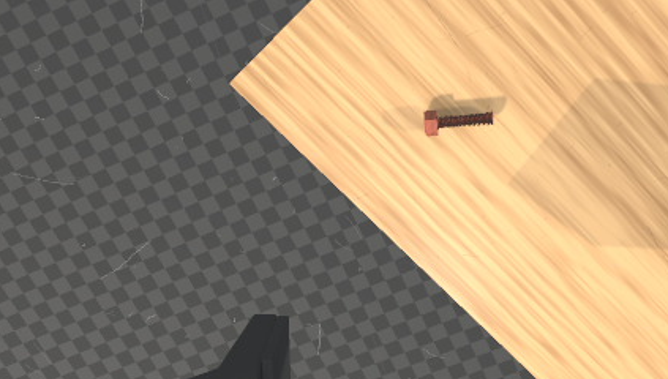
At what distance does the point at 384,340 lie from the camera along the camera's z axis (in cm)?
40.9

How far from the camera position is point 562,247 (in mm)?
370

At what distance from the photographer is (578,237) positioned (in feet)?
1.20

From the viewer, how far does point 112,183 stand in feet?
1.30

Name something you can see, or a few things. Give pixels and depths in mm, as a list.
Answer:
- bolt (454,120): 344 mm

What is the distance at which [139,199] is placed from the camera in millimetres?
398

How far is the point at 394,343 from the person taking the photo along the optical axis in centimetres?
40.9
